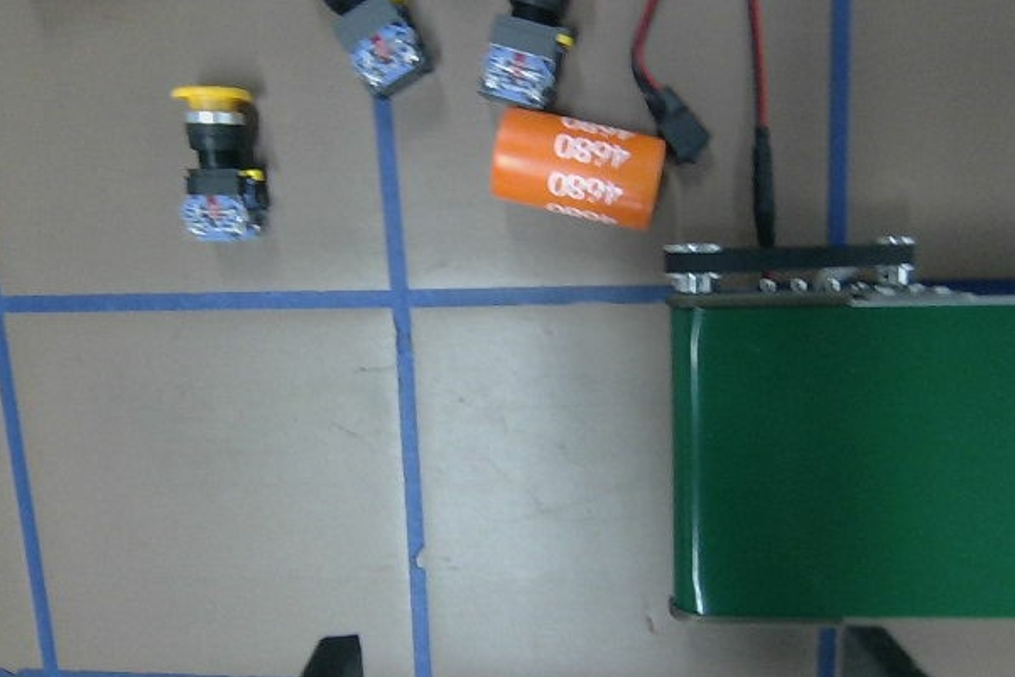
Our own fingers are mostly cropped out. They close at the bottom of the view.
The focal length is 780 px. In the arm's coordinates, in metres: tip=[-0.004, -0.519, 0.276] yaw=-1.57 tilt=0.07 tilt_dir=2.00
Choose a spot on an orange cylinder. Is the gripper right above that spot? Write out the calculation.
Orange cylinder: pixel (566, 166)
Spot straight below the gripper: (591, 398)
Offset right in the picture ≈ -0.011 m
Offset up in the picture ≈ 0.122 m
Picture right, in the arm's axes = (cos(yaw), sin(yaw)) = (cos(-1.57), sin(-1.57)) = (0.001, -1.000)
Picture up, in the arm's axes = (-sin(yaw), cos(yaw)) = (1.000, 0.001)
Move = offset right * picture right + offset up * picture up = -0.011 * (0.001, -1.000) + 0.122 * (1.000, 0.001) = (0.122, 0.011) m
New position = tip + move = (-0.004, -0.519) + (0.122, 0.011) = (0.118, -0.508) m
Distance to move = sqrt(0.122^2 + 0.011^2) = 0.122 m
Lined up (within 0.02 m)? 0.122 >= 0.02, so no
